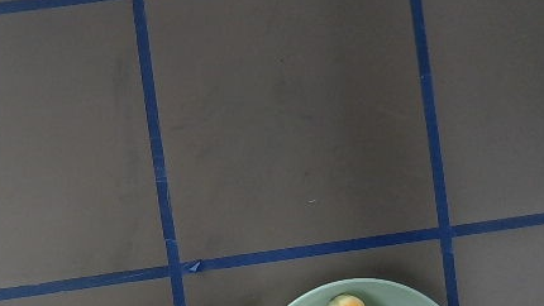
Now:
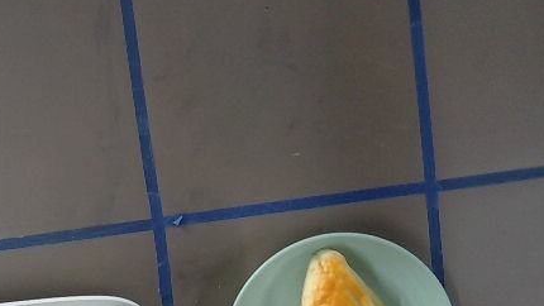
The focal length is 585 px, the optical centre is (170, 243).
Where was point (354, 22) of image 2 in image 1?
[365, 72]
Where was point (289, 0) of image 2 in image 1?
[301, 52]
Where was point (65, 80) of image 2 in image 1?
[82, 128]
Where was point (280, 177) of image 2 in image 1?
[296, 223]
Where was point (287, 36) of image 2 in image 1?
[301, 86]
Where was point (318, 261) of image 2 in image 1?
out of view
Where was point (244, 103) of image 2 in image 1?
[260, 150]
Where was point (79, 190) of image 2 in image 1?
[95, 236]
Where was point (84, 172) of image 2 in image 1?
[100, 219]
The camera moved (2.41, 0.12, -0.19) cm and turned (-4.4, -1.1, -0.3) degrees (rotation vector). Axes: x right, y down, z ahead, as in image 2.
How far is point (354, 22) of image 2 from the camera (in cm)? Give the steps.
Match in image 1: (365, 72)
Lens distortion: small
Corrected for the turn = (365, 72) rotated by (4.4, 1.1, 0.3) degrees = (384, 22)
Parallax in x = 384 - 354 = 30 px
Pixels from centre = 384 - 170 = 214 px
Depth = (focal length * move right - pixels from centre * move ahead) / parallax = (585 * 2.41 - 214 * (-0.19)) / 30 = (1409.85 - (-40.66)) / 30 = 1450.51 / 30 = 48.4 cm
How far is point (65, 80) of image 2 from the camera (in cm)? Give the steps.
Match in image 1: (82, 128)
Lens distortion: small
Corrected for the turn = (82, 128) rotated by (4.4, 1.1, 0.3) degrees = (93, 80)
Parallax in x = 93 - 65 = 28 px
Pixels from centre = 93 - 170 = -77 px
Depth = (focal length * move right - pixels from centre * move ahead) / parallax = (585 * 2.41 - (-77) * (-0.19)) / 28 = (1409.85 - 14.63) / 28 = 1395.22 / 28 = 49.8 cm
